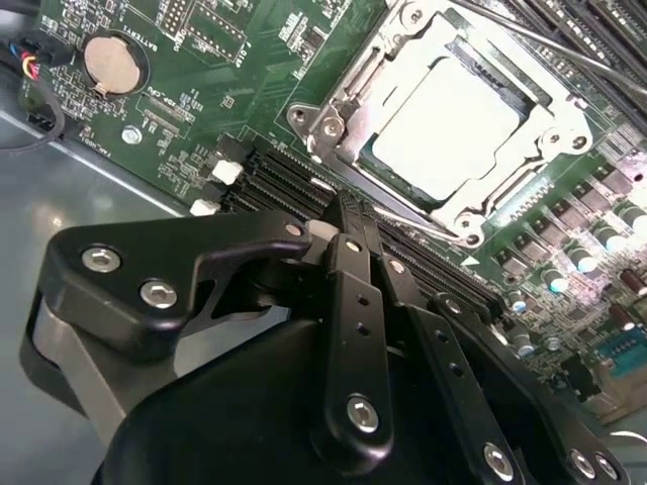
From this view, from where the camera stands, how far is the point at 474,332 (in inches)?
4.27

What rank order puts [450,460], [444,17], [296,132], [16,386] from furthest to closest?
[16,386] → [296,132] → [444,17] → [450,460]

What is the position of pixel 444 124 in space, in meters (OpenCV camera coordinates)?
(0.045, -0.042, 0.146)

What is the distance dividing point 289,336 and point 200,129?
0.111 metres

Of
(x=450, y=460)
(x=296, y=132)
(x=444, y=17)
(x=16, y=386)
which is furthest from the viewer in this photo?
(x=16, y=386)

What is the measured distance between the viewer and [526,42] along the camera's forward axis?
0.136 meters

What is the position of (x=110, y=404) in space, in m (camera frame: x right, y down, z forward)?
(-0.033, 0.026, 0.063)

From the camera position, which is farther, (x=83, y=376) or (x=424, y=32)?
(x=424, y=32)

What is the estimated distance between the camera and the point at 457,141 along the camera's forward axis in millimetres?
150

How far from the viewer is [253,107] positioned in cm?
15.5

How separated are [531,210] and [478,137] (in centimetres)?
4.6

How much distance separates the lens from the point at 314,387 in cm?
6.9

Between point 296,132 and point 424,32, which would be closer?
point 424,32

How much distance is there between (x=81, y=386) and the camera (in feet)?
0.222

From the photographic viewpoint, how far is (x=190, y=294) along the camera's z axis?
0.241ft

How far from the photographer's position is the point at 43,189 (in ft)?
0.483

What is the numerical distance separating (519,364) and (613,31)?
11.5cm

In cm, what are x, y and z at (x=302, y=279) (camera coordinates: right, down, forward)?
(-0.5, 1.1, 11.2)

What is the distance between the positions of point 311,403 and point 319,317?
0.026 metres

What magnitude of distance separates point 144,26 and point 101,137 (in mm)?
50

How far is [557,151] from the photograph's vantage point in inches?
5.97

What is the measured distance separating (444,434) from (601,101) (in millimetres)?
140

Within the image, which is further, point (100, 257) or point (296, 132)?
point (296, 132)
